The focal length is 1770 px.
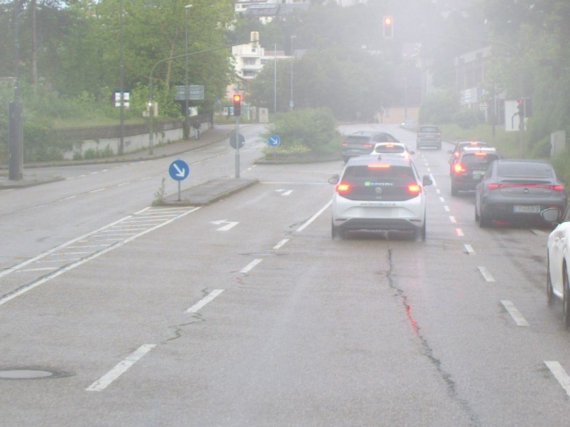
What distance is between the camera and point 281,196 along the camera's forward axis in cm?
4891

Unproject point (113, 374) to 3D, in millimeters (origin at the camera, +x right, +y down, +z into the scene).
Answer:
(-1215, 1140, 12582)

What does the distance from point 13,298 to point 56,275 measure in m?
3.38

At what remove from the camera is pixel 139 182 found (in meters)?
48.2

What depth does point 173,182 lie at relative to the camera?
47800mm

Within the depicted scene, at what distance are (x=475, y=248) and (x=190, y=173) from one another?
20383mm

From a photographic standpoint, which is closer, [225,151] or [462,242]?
[462,242]

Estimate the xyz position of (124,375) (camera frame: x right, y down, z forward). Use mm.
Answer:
(-1144, 1149, 12613)

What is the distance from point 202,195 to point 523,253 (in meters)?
21.2

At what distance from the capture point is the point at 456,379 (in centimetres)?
1254

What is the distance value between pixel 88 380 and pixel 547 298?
820cm

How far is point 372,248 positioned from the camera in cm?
2835

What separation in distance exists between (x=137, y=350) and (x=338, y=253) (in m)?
12.8

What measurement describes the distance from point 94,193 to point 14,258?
23.5m

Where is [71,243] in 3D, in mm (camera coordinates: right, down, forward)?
(-3458, 474, 28673)

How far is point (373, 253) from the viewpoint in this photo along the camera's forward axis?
27.0 meters

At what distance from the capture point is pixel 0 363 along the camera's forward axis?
13359 millimetres

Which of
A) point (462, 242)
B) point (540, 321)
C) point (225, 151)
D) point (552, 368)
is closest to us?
point (552, 368)

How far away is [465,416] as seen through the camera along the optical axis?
35.0ft

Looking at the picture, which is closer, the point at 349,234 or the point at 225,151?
the point at 349,234

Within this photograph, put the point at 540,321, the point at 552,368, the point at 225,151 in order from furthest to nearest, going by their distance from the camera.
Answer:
the point at 225,151 > the point at 540,321 > the point at 552,368

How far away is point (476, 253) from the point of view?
27.4 m
